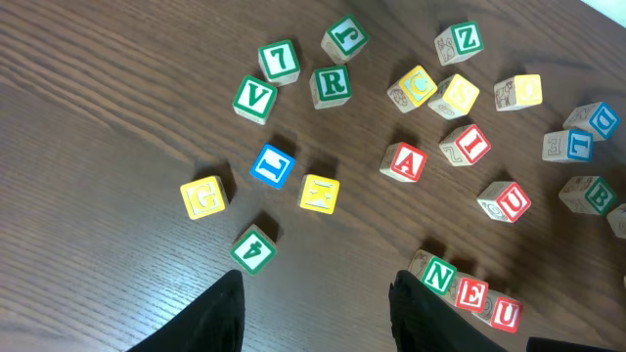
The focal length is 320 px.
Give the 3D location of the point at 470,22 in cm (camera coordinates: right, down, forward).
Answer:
(15.2, -15.1, 30.7)

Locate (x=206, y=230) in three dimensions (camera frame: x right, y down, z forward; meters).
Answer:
(-0.100, 0.050, 0.293)

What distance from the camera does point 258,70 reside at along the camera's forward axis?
30.2 cm

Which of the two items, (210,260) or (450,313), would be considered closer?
(450,313)

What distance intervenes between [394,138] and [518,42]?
0.183m

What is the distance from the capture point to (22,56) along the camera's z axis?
0.887 feet

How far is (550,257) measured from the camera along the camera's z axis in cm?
35.0

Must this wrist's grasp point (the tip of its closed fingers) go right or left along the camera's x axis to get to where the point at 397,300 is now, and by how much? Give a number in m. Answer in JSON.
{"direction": "right", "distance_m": 0.024}

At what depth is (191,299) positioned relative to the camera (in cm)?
29.0

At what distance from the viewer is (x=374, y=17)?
0.322 m

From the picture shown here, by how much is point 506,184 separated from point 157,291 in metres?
0.350

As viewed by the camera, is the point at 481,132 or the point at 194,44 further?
the point at 481,132

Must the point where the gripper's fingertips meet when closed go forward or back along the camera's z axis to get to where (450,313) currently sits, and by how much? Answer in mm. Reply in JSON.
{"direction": "back", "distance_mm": 27}

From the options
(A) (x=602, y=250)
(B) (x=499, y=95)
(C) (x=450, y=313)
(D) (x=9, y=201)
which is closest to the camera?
(C) (x=450, y=313)

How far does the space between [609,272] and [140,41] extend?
555 mm

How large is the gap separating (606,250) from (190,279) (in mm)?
457

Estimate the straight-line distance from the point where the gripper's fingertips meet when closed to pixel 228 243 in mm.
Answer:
218

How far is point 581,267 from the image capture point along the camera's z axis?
35.7cm

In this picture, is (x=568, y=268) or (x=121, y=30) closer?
(x=121, y=30)

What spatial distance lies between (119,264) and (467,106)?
35.3 cm

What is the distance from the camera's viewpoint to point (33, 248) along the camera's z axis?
0.270 m

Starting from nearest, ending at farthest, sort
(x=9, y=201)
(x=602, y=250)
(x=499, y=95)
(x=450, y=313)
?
(x=450, y=313), (x=9, y=201), (x=499, y=95), (x=602, y=250)

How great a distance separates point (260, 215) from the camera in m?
0.301

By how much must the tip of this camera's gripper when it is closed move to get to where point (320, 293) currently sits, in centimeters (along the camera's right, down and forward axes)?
(0.6, 8.1, 21.4)

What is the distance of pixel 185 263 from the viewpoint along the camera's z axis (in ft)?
0.951

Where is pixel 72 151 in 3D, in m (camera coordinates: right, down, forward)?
(-0.212, -0.022, 0.276)

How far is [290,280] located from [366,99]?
19.3cm
